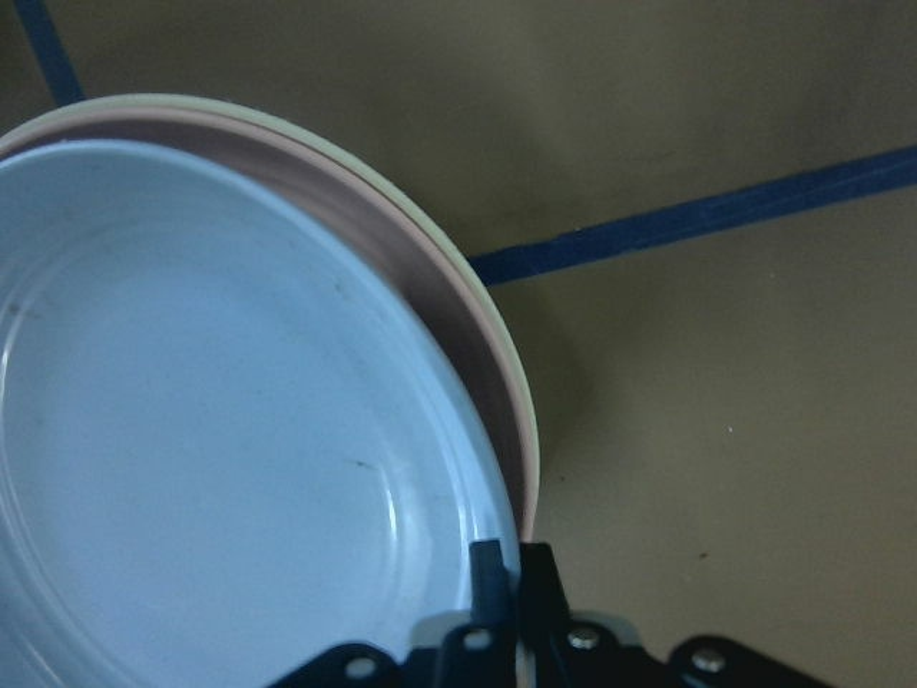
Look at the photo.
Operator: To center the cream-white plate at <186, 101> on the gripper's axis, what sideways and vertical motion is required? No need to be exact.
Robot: Left by 8 cm and up by 12 cm.
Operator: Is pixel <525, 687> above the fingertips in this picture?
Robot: No.
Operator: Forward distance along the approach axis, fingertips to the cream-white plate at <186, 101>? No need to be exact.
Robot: 1 cm.
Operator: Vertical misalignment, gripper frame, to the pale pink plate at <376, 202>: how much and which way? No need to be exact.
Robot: Up by 9 cm.
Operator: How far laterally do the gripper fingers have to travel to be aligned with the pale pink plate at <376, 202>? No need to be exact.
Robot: Left by 3 cm.
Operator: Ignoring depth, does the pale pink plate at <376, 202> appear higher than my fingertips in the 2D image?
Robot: Yes.
